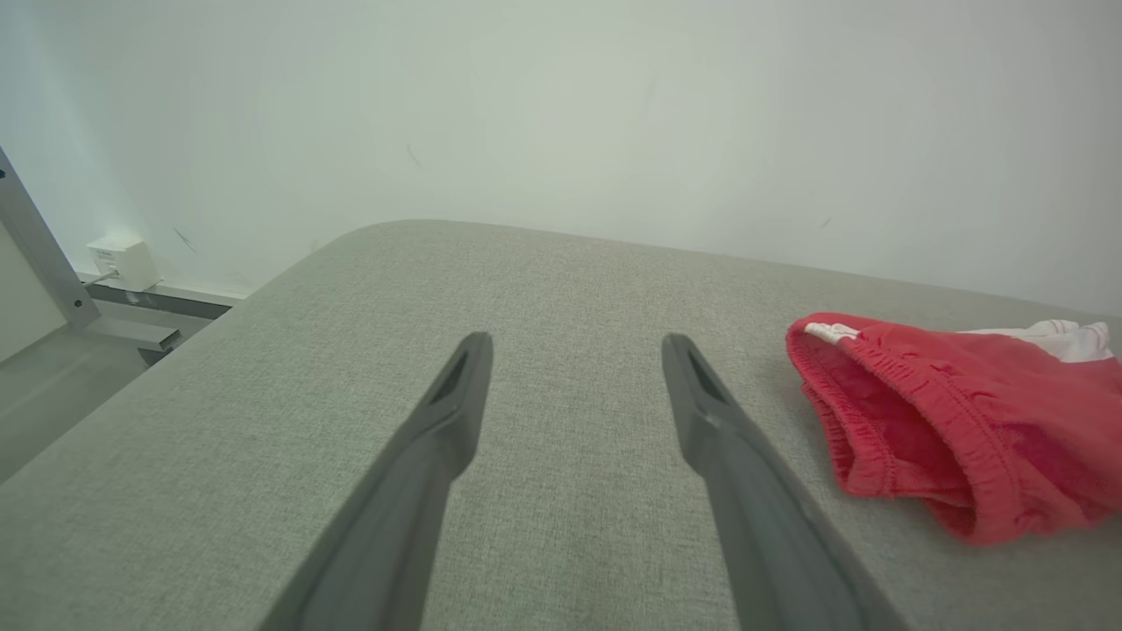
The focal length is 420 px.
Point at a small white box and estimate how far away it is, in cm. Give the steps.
Location: (123, 259)
Edges: (112, 234), (136, 290)
Apparent size = √((136 − 112)² + (290 − 234)²) = 61 px
True size ≈ 11.5 cm
Depth = focal length × true size / apparent size = 420 × 11.5 / 61 = 79.2 cm
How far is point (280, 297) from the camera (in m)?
0.33
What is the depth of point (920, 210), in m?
0.55
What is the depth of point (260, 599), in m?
0.15
